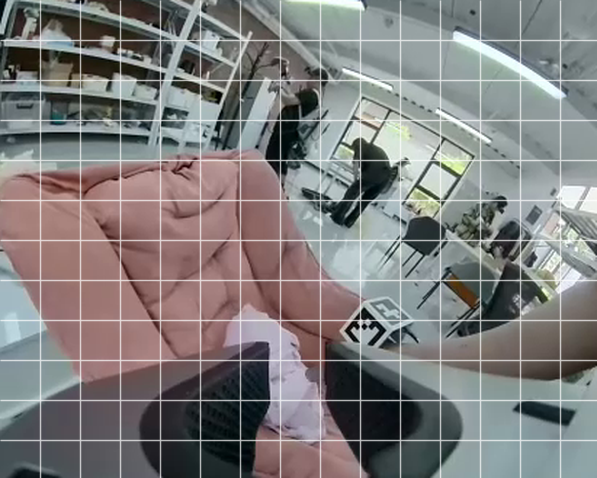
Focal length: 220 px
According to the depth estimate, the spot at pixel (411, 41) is 246 cm from the camera.
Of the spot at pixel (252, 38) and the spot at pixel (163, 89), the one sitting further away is the spot at pixel (252, 38).
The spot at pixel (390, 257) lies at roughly 314 cm from the camera.
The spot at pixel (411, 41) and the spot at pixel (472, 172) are 369 cm apart.
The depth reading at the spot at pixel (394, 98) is 481 cm.
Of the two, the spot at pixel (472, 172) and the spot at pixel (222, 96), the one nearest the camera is the spot at pixel (222, 96).
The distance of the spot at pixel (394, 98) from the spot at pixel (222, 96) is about 426 cm.
